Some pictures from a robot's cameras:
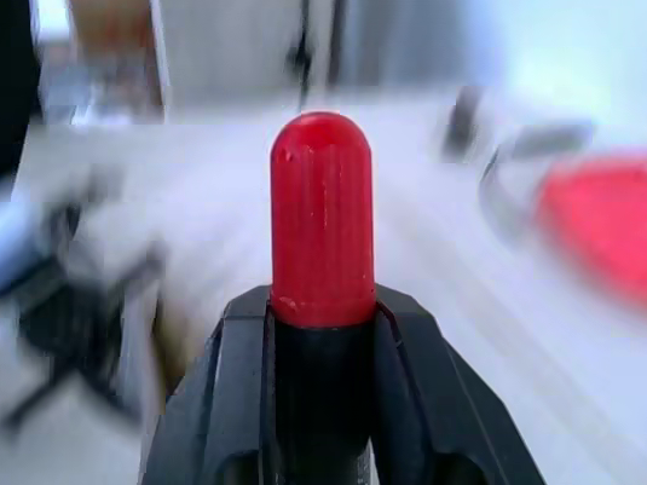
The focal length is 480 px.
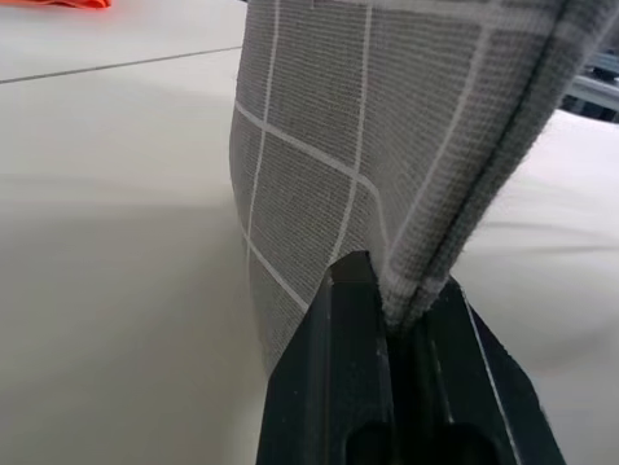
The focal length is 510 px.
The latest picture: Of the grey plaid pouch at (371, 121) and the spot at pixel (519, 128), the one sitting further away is the grey plaid pouch at (371, 121).
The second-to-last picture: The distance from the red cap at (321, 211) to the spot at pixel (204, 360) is 0.029 m.
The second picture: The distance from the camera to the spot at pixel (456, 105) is 0.064 m.
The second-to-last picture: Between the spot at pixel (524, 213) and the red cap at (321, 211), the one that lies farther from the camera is the spot at pixel (524, 213).
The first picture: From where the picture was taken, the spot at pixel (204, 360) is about 0.070 m away.
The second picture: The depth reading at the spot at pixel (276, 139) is 0.135 m.
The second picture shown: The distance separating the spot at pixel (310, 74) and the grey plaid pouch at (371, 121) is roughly 0.030 m.
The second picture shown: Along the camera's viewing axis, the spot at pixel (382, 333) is 0.065 m out.
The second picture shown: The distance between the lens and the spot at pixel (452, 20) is 0.067 m.
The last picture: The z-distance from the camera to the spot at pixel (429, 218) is 0.064 m.
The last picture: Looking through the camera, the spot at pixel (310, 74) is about 0.119 m away.
